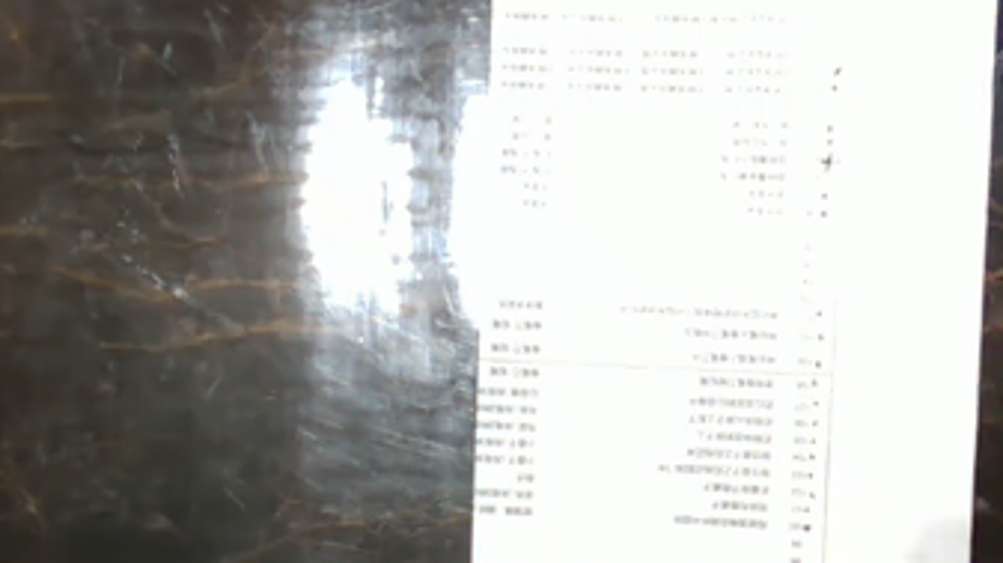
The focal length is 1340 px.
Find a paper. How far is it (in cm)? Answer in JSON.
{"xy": [730, 296], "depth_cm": 41.5}
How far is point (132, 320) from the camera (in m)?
0.424
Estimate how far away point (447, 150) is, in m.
0.422
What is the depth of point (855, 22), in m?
0.412
